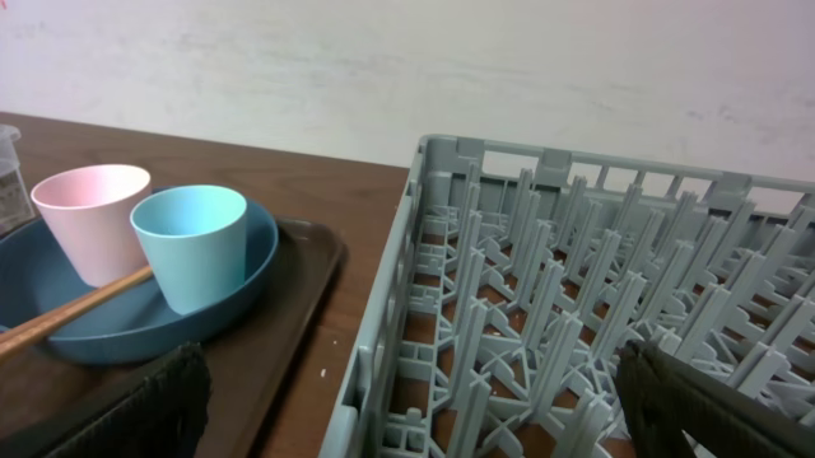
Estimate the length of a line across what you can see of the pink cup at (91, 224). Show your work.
Physical size: about 6.8 cm
Opposite edges: (58, 241), (145, 197)
Size in pixels = sqrt((145 - 58)^2 + (241 - 197)^2) = 97 px
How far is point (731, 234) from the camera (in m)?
0.41
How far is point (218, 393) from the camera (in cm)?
27.0
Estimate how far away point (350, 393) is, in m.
0.17
